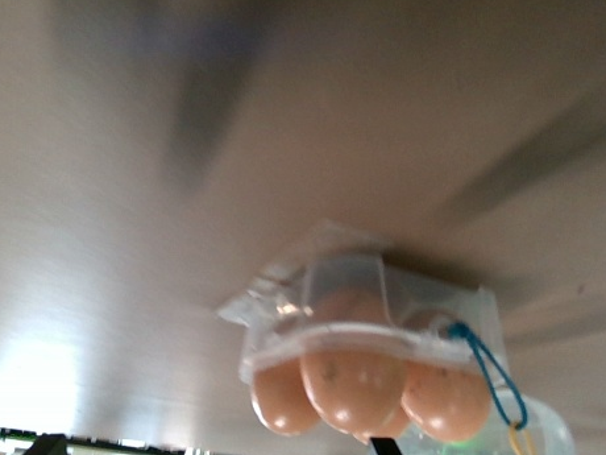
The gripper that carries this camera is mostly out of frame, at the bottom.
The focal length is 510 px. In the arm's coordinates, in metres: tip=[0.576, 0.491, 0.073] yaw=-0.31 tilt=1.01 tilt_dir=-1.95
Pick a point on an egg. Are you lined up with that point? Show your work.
Egg: at (283, 408)
Going straight down, the gripper lands at: (249, 235)
Gap right in the image ≈ 0.020 m
Gap up in the image ≈ -0.056 m
Image right, in the arm's axes = (cos(yaw), sin(yaw)) = (cos(-0.31), sin(-0.31)) = (0.952, -0.305)
Image up, in the arm's axes = (-sin(yaw), cos(yaw)) = (0.305, 0.952)
Move = gap right * image right + gap up * image up = 0.020 * (0.952, -0.305) + (-0.056) * (0.305, 0.952) = (0.002, -0.059) m
Goal = tip + move = (0.576, 0.491) + (0.002, -0.059) = (0.578, 0.432) m
Distance to move = sqrt(0.002^2 + (-0.059)^2) = 0.059 m
Lined up (within 0.02 m)? 0.059 >= 0.02, so no
